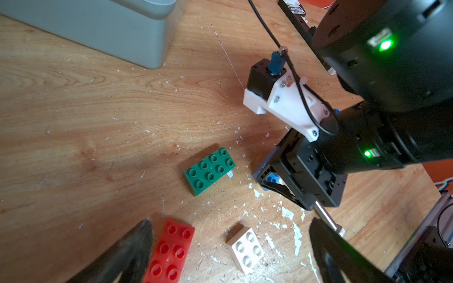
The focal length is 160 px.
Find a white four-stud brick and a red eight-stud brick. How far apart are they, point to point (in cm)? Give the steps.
White four-stud brick: pixel (245, 248), depth ≈ 18.4 cm
Red eight-stud brick: pixel (171, 250), depth ≈ 15.9 cm
Offset across the image ≈ 7.8 cm
Depth offset = 18.4 − 15.9 = 2.5 cm
Total distance = √(offset across the image² + depth offset²) = √(7.8² + 2.5²) = 8.2 cm
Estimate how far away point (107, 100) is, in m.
0.202
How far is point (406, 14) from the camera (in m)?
0.074
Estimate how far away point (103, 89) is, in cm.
20.5
